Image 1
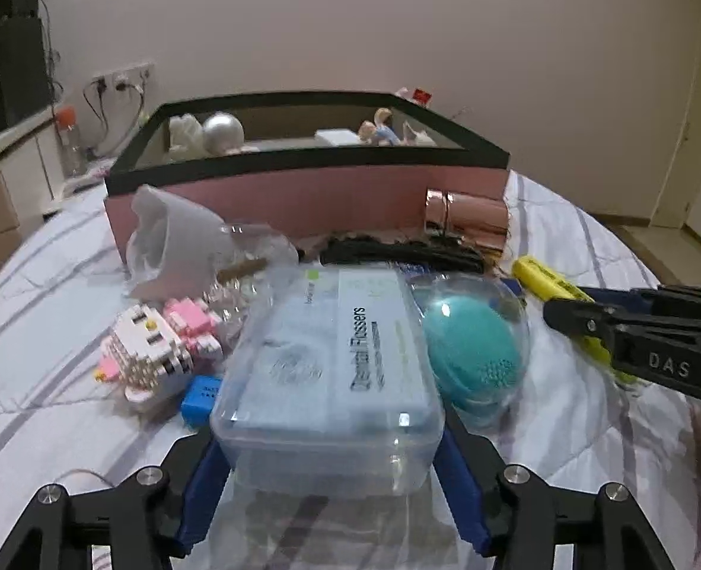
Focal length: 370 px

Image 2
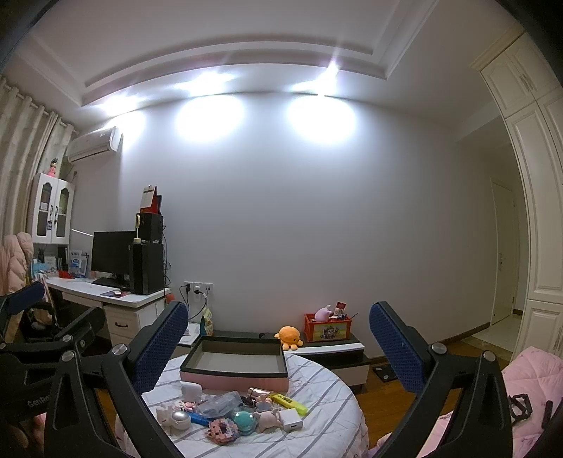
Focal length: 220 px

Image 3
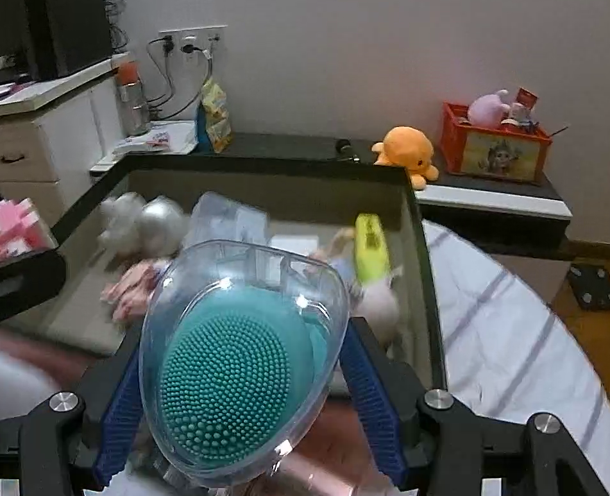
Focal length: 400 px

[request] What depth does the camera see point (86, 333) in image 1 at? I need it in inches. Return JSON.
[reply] {"result_in": 6}
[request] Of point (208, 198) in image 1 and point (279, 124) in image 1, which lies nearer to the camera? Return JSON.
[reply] {"result": "point (208, 198) in image 1"}
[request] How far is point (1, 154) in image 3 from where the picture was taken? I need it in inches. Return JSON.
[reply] {"result_in": 34}
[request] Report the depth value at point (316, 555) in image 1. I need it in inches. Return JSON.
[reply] {"result_in": 3}
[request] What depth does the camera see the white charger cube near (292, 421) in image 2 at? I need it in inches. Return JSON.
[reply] {"result_in": 12}
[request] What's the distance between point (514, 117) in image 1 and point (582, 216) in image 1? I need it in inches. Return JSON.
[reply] {"result_in": 59}
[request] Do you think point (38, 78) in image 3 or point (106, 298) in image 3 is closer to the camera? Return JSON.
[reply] {"result": "point (106, 298) in image 3"}
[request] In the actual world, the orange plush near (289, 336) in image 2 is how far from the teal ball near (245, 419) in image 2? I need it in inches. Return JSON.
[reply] {"result_in": 41}
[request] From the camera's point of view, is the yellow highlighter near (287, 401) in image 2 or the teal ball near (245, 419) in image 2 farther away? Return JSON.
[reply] {"result": "yellow highlighter"}
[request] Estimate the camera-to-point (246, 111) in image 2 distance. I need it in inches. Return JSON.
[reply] {"result_in": 66}
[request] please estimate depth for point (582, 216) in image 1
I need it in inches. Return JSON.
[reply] {"result_in": 12}
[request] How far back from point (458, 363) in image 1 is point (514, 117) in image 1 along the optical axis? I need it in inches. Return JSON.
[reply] {"result_in": 54}
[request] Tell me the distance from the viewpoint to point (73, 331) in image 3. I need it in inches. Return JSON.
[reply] {"result_in": 10}
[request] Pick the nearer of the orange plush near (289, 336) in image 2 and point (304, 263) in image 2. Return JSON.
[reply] {"result": "orange plush near (289, 336) in image 2"}
